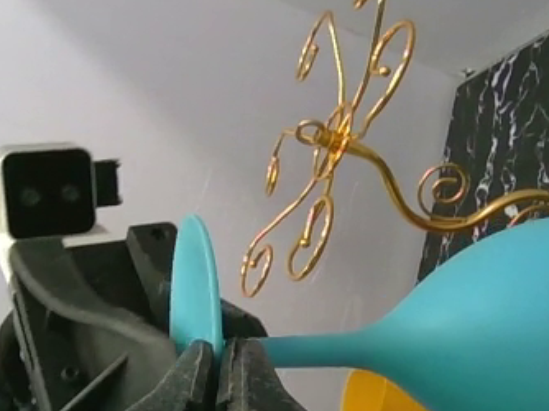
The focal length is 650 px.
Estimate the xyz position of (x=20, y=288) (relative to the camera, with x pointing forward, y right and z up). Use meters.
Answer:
(0.250, -0.100, -0.033)

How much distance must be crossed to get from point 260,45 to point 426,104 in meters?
0.27

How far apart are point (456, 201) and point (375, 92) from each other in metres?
0.20

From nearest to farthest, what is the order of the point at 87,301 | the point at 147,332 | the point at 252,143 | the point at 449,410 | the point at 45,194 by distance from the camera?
the point at 449,410, the point at 147,332, the point at 87,301, the point at 45,194, the point at 252,143

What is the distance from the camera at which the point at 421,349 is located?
0.17 meters

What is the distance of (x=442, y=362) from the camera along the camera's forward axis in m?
0.17

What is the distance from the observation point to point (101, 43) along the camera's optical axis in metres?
0.85

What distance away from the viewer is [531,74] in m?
0.83

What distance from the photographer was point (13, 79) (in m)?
0.81

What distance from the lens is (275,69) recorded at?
92.7 cm

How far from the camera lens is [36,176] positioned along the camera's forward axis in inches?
11.64

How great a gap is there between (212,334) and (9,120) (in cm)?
72.7

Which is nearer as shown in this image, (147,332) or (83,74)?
(147,332)

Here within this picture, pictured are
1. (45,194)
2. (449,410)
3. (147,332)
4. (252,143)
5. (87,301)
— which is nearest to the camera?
(449,410)

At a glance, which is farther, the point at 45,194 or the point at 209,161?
the point at 209,161

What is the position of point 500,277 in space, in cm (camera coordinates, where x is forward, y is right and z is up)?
(17.8, 6.2, -2.0)

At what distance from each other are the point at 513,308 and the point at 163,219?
2.300ft

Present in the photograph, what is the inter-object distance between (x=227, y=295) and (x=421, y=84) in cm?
43.9

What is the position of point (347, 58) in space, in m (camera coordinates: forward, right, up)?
(0.967, 0.105, 0.210)

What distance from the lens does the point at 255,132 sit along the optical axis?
0.90 metres

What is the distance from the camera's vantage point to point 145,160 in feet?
2.77

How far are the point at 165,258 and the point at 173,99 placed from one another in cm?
63.3

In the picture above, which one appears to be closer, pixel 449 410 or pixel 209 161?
pixel 449 410
